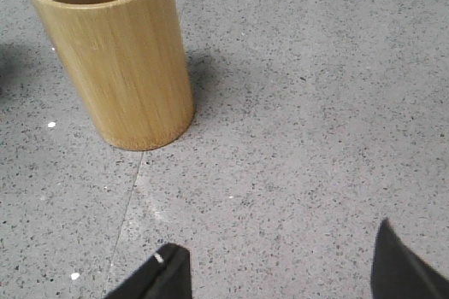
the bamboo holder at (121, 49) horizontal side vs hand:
Left
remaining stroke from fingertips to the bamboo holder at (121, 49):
15.6 cm
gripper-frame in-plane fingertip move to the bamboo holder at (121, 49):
Left: 9.2 cm; up: 4.2 cm
